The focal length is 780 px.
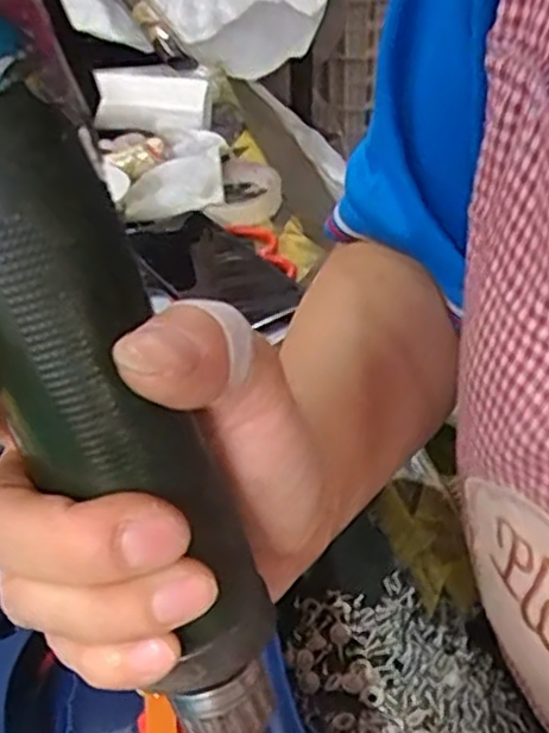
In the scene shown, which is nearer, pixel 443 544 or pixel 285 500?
pixel 285 500

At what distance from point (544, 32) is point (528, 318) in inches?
3.04

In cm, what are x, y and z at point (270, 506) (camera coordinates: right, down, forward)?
(-0.1, 3.6, 19.7)

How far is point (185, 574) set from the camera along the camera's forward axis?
16.0 cm

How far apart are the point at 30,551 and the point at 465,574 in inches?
10.93

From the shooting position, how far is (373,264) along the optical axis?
34.7 centimetres

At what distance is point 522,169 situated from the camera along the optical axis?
0.241 m

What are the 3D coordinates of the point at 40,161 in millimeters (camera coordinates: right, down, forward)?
(-44, -37, 150)

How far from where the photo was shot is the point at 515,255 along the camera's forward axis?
0.779ft

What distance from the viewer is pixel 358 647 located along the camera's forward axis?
34.7 cm

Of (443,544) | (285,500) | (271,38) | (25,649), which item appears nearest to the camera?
(285,500)

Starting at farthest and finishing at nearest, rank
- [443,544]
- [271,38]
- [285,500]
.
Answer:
[271,38] > [443,544] > [285,500]

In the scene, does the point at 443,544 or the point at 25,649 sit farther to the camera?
the point at 443,544

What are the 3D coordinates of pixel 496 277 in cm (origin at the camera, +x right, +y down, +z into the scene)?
(6.4, -2.4, 24.7)

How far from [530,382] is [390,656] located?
0.565 feet

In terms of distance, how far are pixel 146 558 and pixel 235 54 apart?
787 millimetres

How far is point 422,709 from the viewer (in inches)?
12.54

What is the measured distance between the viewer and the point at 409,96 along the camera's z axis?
322mm

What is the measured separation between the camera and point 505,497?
25.5cm

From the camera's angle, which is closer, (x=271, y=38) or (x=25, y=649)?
(x=25, y=649)

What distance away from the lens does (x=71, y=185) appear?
0.156 metres

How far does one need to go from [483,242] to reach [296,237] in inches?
15.88

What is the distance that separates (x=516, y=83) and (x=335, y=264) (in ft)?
0.408
